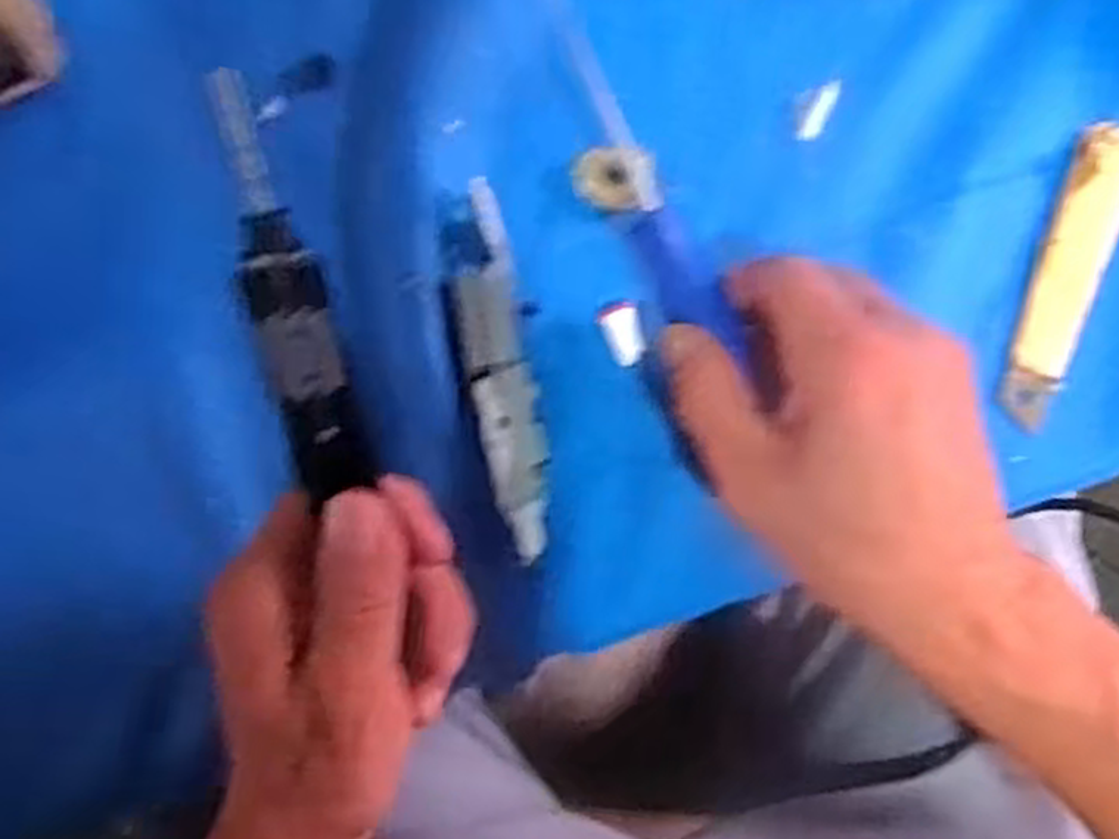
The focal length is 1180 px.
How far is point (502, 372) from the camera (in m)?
0.392
